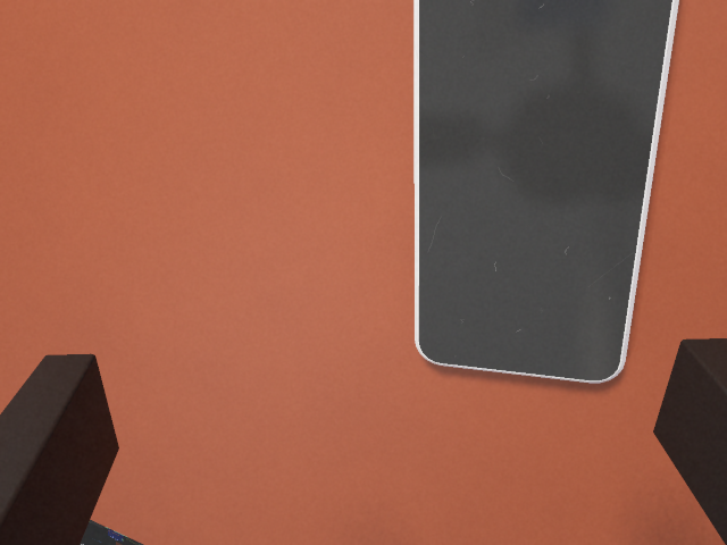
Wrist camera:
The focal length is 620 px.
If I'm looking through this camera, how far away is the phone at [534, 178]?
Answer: Roughly 20.2 centimetres.
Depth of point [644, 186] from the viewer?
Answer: Roughly 19.4 centimetres.
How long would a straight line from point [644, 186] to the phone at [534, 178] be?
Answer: Roughly 3.4 centimetres.
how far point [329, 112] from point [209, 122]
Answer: Roughly 4.9 centimetres.
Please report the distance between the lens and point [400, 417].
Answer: Roughly 26.4 centimetres.
